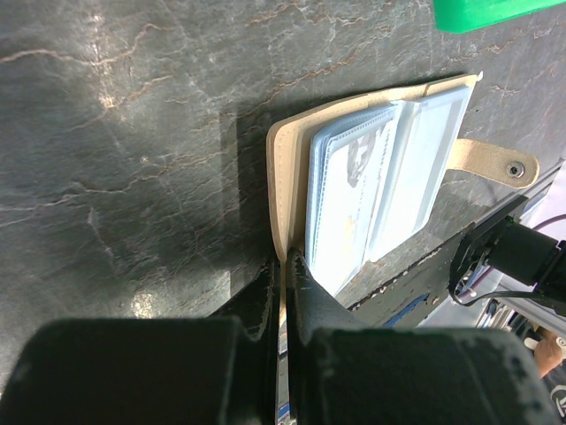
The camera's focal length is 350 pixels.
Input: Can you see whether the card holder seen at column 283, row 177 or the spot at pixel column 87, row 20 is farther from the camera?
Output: The farther one is the card holder seen at column 283, row 177.
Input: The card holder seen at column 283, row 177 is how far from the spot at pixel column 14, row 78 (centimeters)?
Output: Estimated: 7.6 centimeters.
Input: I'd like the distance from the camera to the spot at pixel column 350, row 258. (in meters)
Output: It's about 0.179 meters away.
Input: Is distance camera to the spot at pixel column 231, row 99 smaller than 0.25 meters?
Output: yes
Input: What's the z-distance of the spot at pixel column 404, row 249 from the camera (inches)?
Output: The depth is 10.2 inches.
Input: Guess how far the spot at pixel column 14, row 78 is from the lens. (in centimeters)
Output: Maybe 6.7 centimeters.
